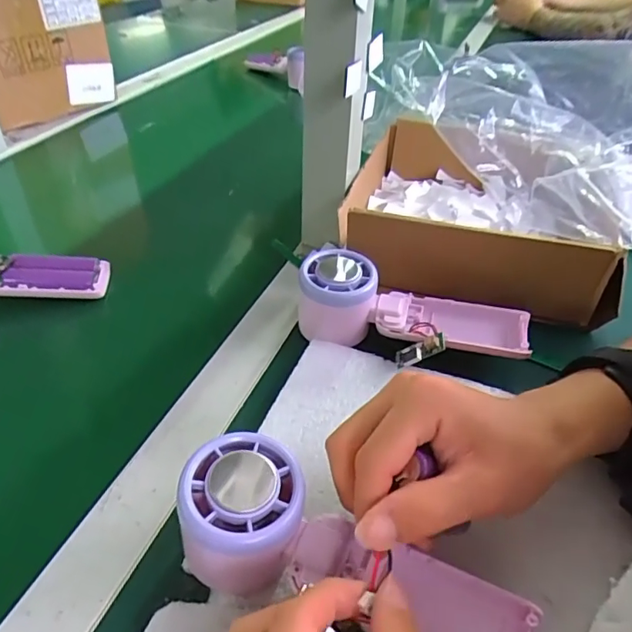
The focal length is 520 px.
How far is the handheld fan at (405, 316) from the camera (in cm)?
36.5
